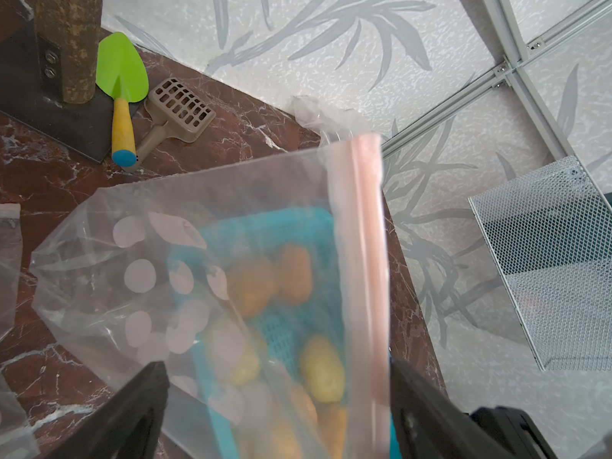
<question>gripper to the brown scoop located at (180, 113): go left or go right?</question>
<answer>left</answer>
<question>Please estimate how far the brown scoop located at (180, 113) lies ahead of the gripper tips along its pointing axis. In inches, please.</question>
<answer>14.3</answer>
